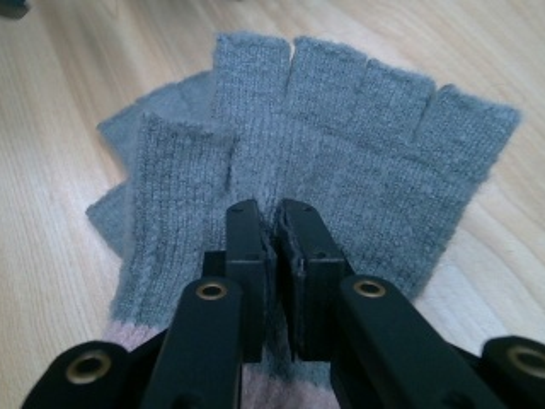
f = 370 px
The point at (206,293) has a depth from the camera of 2.6 inches.
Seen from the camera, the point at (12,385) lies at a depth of 6.0 inches.
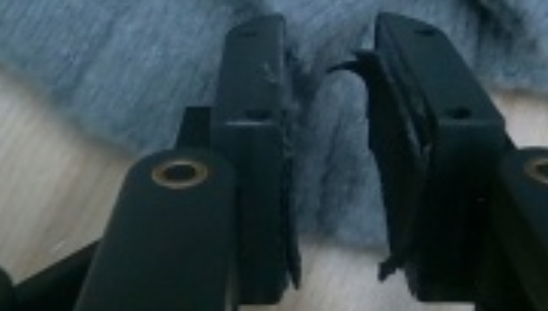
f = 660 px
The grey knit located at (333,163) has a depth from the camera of 4.0 inches.
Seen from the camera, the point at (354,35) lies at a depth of 4.2 inches.
